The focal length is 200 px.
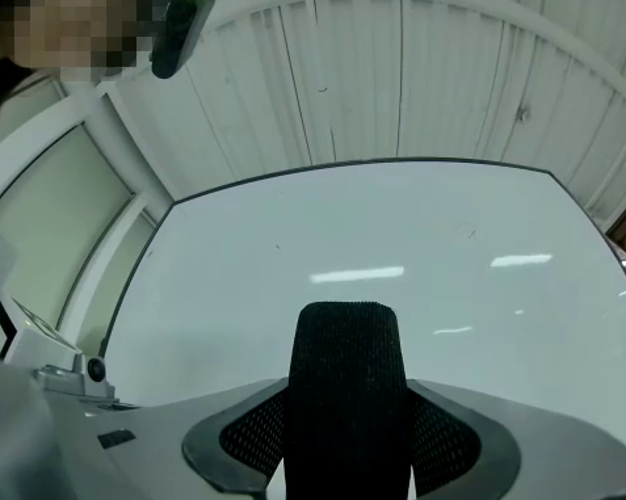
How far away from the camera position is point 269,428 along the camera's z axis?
0.066 metres

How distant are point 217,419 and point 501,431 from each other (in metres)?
0.092

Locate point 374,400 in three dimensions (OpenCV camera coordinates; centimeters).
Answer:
(2.6, 6.8, 7.1)

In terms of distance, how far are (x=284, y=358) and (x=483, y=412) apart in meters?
0.222

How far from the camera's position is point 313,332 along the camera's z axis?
0.095 meters

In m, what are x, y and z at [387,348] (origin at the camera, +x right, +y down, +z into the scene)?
(0.036, 0.048, 0.085)

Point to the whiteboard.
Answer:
[386, 229]

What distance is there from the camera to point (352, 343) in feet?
0.291

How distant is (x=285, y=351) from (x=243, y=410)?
18.1 centimetres

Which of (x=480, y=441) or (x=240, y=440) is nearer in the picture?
(x=480, y=441)

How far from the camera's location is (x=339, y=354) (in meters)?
0.087

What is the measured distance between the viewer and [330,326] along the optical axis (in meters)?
0.095

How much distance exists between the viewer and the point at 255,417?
2.39 inches

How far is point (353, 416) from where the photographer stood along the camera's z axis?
6.8cm

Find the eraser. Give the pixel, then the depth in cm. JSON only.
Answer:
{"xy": [347, 404], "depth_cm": 7.1}

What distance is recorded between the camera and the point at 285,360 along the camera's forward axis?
0.723 feet

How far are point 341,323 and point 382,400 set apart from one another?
4.2 cm
